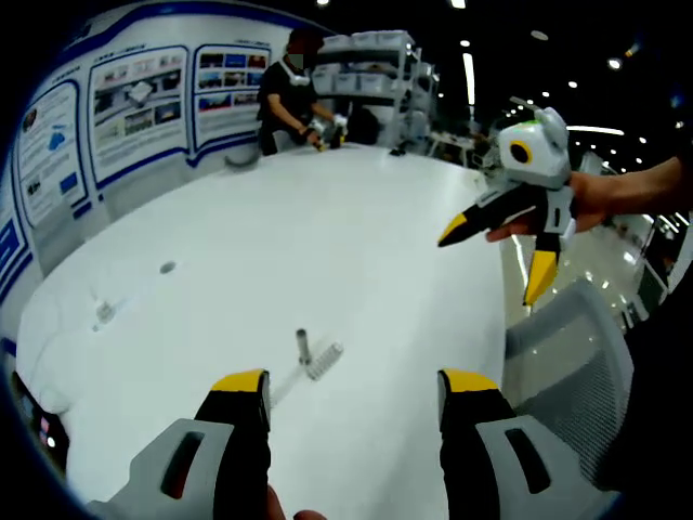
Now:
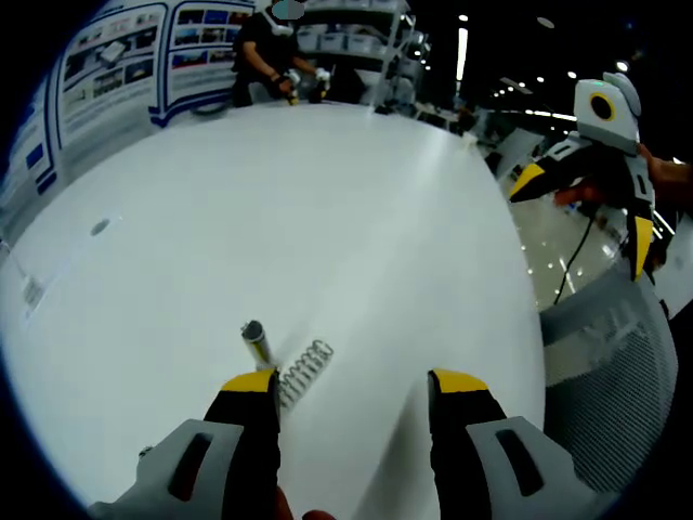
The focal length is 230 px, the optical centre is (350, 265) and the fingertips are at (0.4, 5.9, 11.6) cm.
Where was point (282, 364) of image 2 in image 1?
[313, 357]
